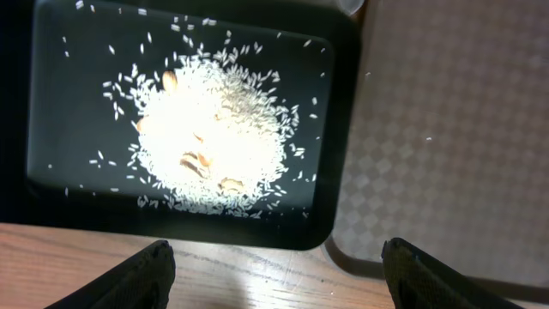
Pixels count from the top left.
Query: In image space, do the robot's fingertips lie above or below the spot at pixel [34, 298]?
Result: above
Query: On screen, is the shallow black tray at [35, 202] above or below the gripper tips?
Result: above
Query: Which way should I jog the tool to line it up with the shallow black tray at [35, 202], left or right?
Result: left
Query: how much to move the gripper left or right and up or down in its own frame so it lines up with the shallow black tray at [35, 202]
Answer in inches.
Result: left: 8.0 inches, down: 2.6 inches
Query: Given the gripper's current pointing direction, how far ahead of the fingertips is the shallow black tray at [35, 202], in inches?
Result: 4.7 inches
